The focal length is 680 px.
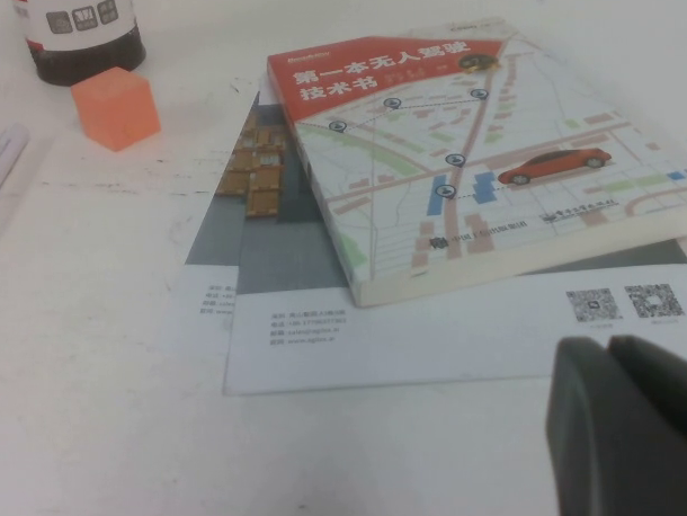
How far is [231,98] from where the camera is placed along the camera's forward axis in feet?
1.564

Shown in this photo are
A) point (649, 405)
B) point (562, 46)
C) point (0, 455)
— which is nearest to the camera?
point (649, 405)

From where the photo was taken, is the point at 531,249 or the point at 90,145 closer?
the point at 531,249

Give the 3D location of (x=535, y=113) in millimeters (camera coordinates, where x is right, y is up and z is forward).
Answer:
(110, 83, 394)

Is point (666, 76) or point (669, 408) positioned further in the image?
point (666, 76)

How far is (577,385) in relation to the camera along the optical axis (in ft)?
0.340

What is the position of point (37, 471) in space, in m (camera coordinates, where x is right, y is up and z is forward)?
(-0.116, -0.081, 0.258)

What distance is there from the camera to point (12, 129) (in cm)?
44.9

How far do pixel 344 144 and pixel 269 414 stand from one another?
0.173 metres

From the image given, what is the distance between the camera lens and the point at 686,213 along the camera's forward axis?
1.059 feet

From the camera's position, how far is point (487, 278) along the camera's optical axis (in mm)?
316

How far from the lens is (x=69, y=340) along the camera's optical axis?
309 mm

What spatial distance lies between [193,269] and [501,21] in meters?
0.303

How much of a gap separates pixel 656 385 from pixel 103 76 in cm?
41.4

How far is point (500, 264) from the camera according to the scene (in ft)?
1.025

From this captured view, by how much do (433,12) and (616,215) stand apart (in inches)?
12.25

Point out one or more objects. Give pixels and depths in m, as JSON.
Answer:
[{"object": "cube", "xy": [116, 108], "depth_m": 0.418}, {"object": "book", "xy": [478, 151], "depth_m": 0.370}, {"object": "white sheet", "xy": [431, 334], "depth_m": 0.297}]

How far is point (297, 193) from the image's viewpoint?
383 millimetres
